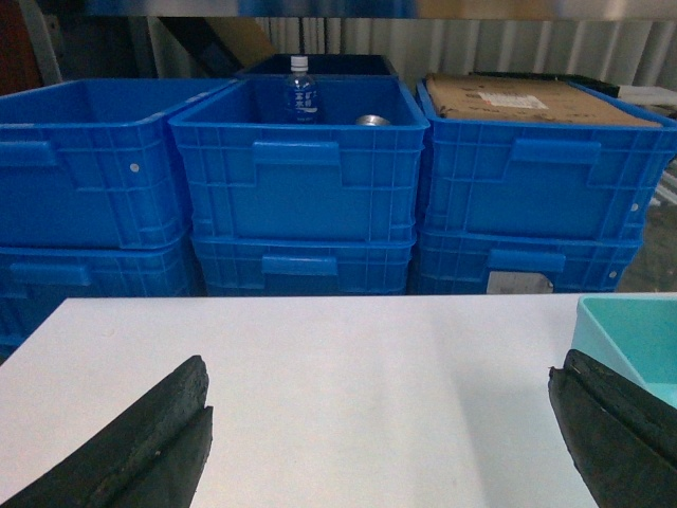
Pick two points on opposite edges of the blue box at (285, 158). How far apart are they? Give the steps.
Physical span ≈ 29.1 cm
Edges: (184, 158), (418, 160)
Span in pixels = √((418 − 184)² + (160 − 158)²) = 234 px
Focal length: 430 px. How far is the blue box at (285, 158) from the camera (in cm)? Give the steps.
Distance = focal length × physical span / span in pixels = 430 × 29.1 / 234 = 53.5 cm
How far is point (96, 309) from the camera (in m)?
0.544
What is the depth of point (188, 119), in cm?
54.6
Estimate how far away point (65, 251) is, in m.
0.559
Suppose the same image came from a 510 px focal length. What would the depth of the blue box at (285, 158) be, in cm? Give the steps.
Distance = focal length × physical span / span in pixels = 510 × 29.1 / 234 = 63.4 cm
